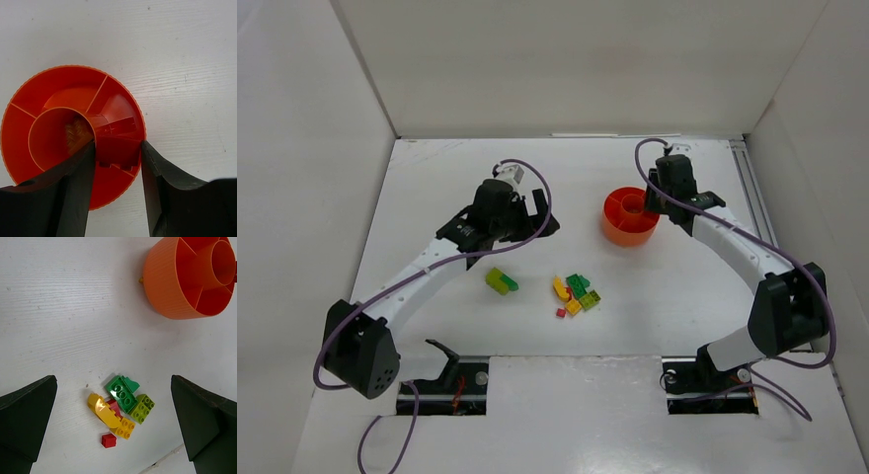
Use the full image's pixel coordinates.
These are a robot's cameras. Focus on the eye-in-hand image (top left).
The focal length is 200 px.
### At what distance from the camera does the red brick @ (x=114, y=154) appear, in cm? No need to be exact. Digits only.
15

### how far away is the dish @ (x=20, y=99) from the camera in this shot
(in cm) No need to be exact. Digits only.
20

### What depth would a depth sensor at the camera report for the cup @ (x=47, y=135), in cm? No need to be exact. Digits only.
20

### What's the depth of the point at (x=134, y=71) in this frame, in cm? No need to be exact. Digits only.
28

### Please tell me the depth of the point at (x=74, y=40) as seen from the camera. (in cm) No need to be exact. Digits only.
29

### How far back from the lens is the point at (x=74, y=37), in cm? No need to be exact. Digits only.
29

